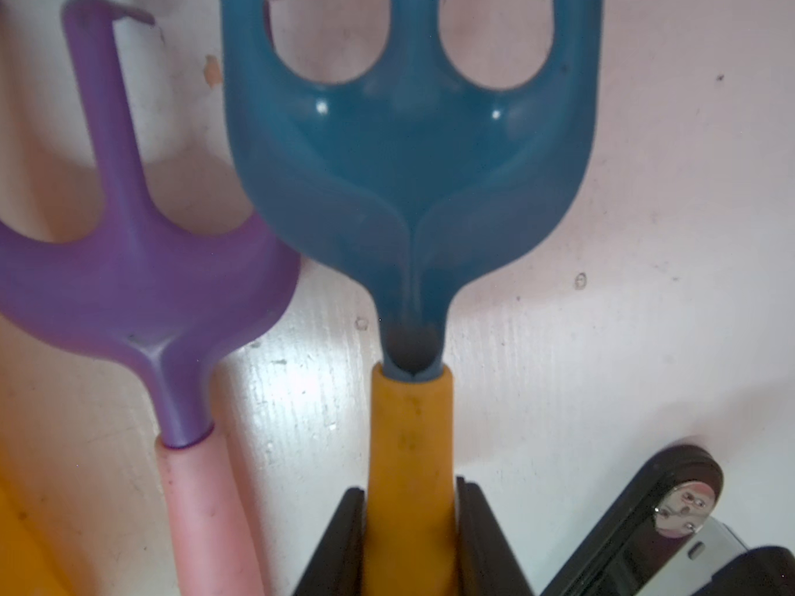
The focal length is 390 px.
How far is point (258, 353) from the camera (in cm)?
12.3
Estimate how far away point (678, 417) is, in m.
0.166
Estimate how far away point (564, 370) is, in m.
0.149
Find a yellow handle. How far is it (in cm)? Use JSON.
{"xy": [409, 581], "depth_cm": 7.7}
